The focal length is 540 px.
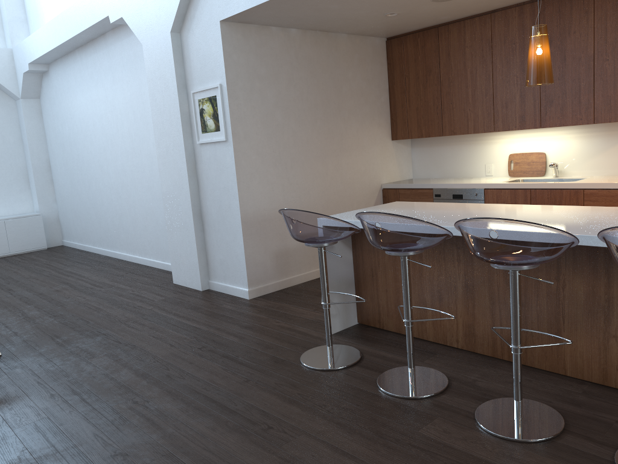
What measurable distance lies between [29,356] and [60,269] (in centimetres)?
354

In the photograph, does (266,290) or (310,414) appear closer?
(310,414)

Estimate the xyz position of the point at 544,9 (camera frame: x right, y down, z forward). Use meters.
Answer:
(2.10, -1.99, 4.78)

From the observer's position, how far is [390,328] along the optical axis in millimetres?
3852

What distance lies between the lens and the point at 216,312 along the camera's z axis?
470 cm

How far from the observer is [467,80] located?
544 centimetres

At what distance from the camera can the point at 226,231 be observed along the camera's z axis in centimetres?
514

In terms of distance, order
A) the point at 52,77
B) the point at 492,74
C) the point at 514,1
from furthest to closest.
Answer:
1. the point at 52,77
2. the point at 492,74
3. the point at 514,1

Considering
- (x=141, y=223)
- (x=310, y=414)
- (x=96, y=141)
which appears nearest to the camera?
(x=310, y=414)

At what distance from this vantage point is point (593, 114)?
4.63 metres

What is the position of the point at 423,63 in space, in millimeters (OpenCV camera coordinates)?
(1243, -1817, 5786)

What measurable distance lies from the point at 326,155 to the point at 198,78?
58.7 inches

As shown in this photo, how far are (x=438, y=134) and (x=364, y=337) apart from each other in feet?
9.44

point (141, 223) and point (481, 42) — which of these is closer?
point (481, 42)

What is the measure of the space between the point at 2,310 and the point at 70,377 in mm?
2387

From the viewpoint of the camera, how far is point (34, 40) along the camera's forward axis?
7.92 m

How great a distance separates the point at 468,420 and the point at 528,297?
0.84m

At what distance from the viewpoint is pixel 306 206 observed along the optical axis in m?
5.46

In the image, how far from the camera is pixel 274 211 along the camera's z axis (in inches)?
204

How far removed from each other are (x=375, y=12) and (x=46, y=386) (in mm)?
3999

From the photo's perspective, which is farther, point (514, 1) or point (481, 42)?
point (481, 42)

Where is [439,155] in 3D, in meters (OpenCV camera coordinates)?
(1.53, -0.89, 6.27)

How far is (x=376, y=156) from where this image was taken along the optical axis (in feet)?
20.1
